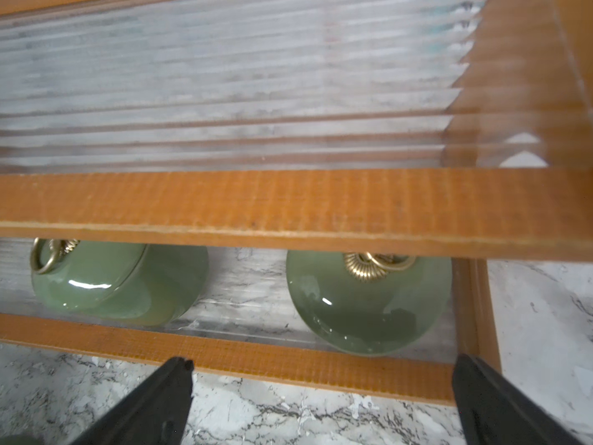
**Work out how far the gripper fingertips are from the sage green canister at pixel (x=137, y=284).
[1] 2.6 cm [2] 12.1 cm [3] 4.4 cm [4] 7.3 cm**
2

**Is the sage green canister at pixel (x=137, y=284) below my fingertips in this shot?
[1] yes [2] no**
2

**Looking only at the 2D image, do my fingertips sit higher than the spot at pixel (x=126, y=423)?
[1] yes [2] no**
1

